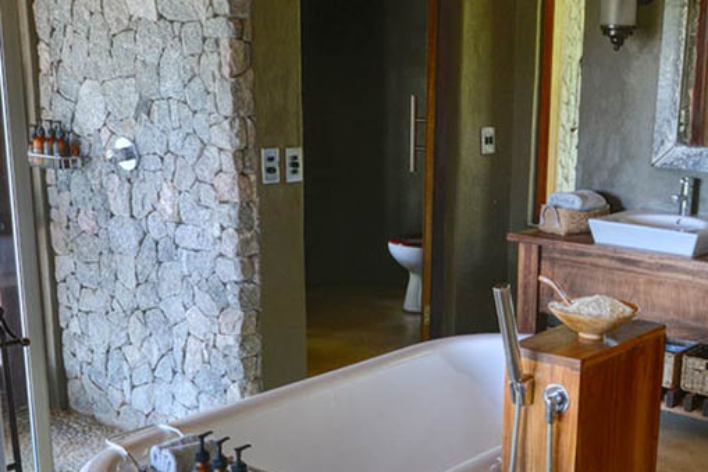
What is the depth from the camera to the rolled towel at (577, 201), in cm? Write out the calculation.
Opposite edges: (545, 201), (608, 201)
Actual span parallel to the image plane ≈ 28.1 cm
Apparent span = 608 - 545 = 63 px
Focal length ≈ 1030 px
Distance = focal length · actual span / apparent span = 1030 · 28.1 / 63 = 459.4 cm
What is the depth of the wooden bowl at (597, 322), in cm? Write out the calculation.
Opposite edges: (549, 312), (636, 312)
Actual span parallel to the image plane ≈ 19.9 cm
Apparent span = 636 - 549 = 87 px
Distance = focal length · actual span / apparent span = 1030 · 19.9 / 87 = 235.6 cm
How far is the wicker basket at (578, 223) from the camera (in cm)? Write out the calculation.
Opposite edges: (540, 207), (610, 213)
Actual span parallel to the image plane ≈ 30.9 cm
Apparent span = √((610 - 540)² + (213 - 207)²) = 70 px
Distance = focal length · actual span / apparent span = 1030 · 30.9 / 70 = 454.7 cm
